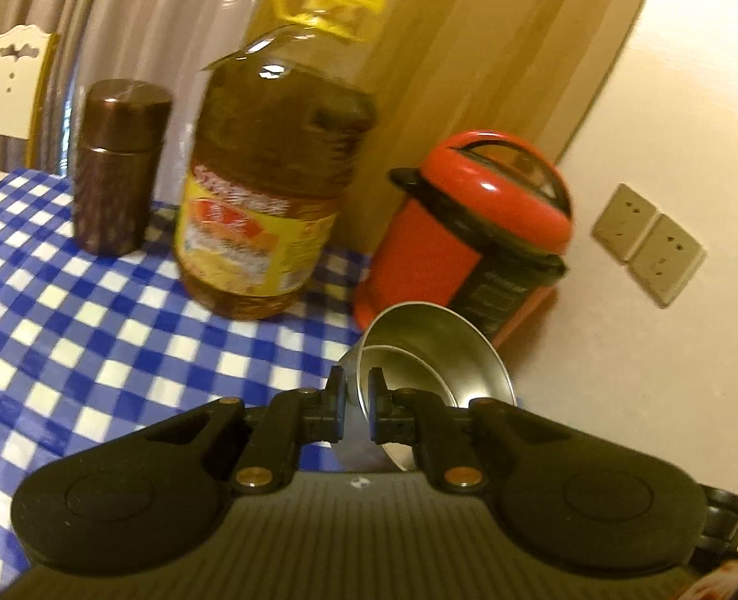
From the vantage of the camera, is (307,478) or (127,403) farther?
(127,403)

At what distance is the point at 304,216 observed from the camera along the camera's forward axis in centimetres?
31.4

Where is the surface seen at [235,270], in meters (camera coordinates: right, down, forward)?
(-0.130, -0.028, 0.328)

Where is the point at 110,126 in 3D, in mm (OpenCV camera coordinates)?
(-266, -177, 262)

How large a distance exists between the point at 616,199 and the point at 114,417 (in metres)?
0.624

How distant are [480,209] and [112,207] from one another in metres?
0.399

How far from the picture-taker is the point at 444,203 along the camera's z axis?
1.132 ft

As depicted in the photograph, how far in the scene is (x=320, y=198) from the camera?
0.312m

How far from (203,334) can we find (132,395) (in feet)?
0.349

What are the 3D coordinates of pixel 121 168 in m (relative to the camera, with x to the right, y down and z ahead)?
(-0.266, -0.140, 0.296)

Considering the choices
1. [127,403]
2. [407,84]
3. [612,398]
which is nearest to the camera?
[127,403]

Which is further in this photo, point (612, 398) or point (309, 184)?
point (612, 398)

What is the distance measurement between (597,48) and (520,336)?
0.493m

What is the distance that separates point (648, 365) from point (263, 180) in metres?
0.454

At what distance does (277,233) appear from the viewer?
311mm

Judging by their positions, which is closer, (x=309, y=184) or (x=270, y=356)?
(x=309, y=184)

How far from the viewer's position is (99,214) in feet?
1.031

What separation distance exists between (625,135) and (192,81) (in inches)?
51.47

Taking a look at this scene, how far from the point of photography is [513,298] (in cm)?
34.5

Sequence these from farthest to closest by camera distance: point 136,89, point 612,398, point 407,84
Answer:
point 407,84
point 612,398
point 136,89

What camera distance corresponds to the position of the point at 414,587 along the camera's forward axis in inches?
1.46

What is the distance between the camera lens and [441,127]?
0.451 metres

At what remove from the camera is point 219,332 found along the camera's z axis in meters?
0.353
